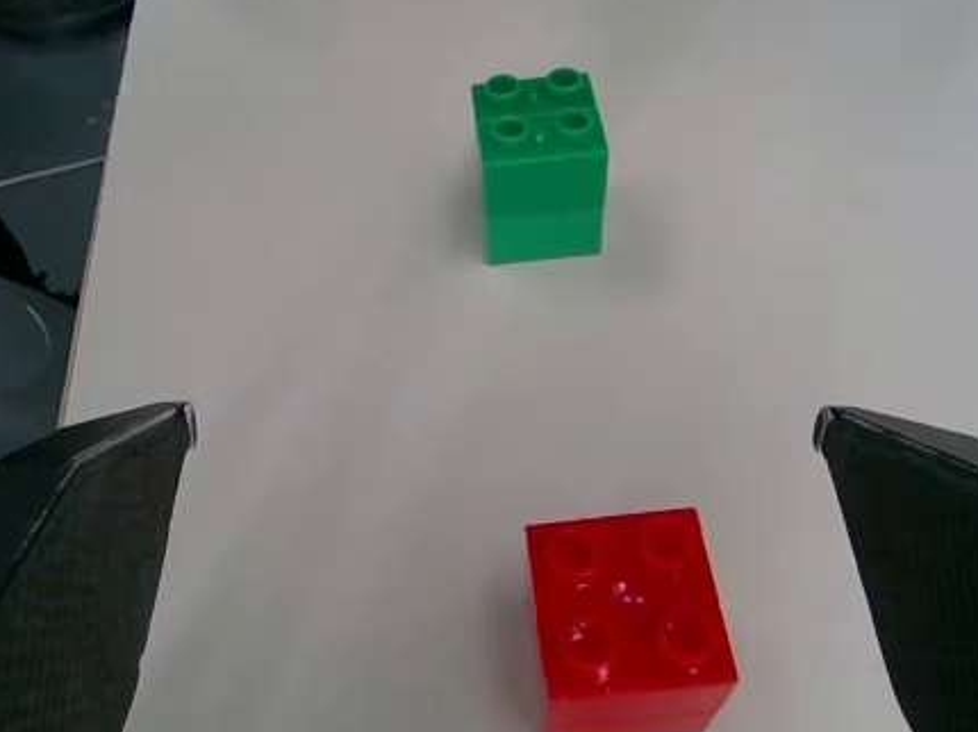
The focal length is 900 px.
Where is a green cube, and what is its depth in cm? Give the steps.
Pixel: (542, 135)
Edge pixels: (537, 77), (551, 259)
Apparent span = sqrt((551 - 537)**2 + (259 - 77)**2) = 183 px
Actual span ~ 4.4 cm
Distance from the camera = focal length * actual span / apparent span = 900 * 4.4 / 183 = 21.6 cm
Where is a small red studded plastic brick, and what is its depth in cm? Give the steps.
Pixel: (637, 667)
Edge pixels: (536, 636), (722, 618)
Apparent span = sqrt((722 - 536)**2 + (636 - 618)**2) = 187 px
Actual span ~ 2.9 cm
Distance from the camera = focal length * actual span / apparent span = 900 * 2.9 / 187 = 14.0 cm
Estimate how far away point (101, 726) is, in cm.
7.6
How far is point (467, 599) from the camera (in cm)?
18.2
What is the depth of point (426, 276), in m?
0.237
